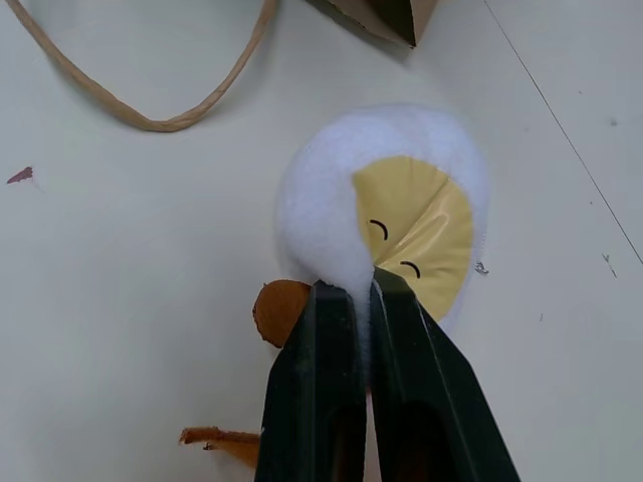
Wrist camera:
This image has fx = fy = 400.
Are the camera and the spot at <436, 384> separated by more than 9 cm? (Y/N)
N

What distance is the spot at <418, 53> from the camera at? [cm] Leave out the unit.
20.2

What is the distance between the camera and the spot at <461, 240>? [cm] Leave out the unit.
11.3

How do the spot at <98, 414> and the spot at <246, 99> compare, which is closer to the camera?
spot at <98, 414>

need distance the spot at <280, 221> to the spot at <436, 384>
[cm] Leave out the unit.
5.4

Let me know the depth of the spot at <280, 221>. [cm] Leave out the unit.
10.0

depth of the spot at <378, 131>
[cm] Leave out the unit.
10.6

